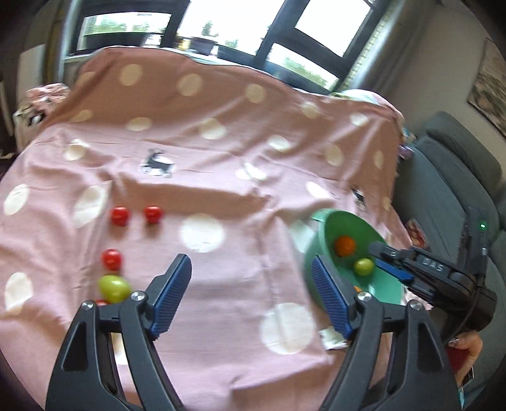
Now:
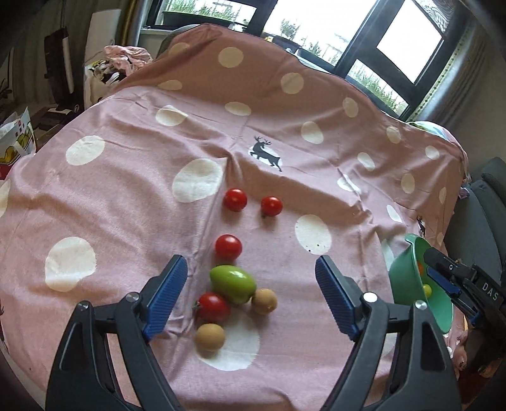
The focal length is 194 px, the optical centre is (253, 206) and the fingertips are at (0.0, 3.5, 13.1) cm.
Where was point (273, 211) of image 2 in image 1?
[155, 219]
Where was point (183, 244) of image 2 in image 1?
[76, 262]
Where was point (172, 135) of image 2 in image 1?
[75, 168]
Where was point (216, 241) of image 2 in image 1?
[102, 256]
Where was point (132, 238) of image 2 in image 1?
[50, 265]
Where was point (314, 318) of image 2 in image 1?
[203, 315]
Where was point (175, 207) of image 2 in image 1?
[73, 233]
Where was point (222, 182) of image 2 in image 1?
[108, 203]
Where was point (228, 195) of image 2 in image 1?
[113, 214]
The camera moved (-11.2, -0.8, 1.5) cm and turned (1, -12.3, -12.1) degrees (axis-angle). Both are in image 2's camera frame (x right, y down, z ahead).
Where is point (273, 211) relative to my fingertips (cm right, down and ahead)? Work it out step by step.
Match in image 1: (155, 219)
Lens distortion: too large to triangulate
Depth by eye ≈ 25.5 cm
Right of the camera = (x - centre x) * depth / focal length = (273 - 253) * 25.5 / 194 = 2.6 cm
Down from the camera = (y - centre y) * depth / focal length = (211 - 206) * 25.5 / 194 = 0.7 cm
Offset = (right, down, depth) - fingertips = (2.6, 0.7, 25.5) - (0.0, 3.5, 13.1) = (2.6, -2.8, 12.4) cm
Would the fingertips close on that exact spot? no
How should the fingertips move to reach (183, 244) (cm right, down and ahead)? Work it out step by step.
Match in image 1: (76, 262)
Lens distortion: too large to triangulate
Depth by eye ≈ 17.0 cm
Right of the camera ≈ -6.5 cm
Down from the camera ≈ 3.5 cm
Offset = (right, down, depth) - fingertips = (-6.5, 3.5, 17.0) - (0.0, 3.5, 13.1) = (-6.5, 0.0, 3.9) cm
Would the fingertips close on that exact spot? no
